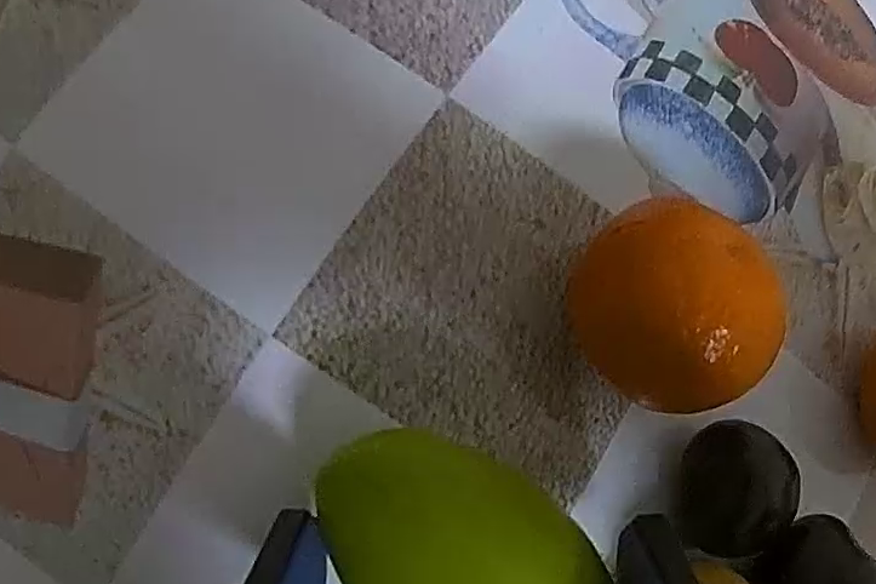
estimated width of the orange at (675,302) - 0.04 metres
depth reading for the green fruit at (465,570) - 0.10 metres
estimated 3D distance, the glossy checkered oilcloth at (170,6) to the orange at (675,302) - 0.12 metres
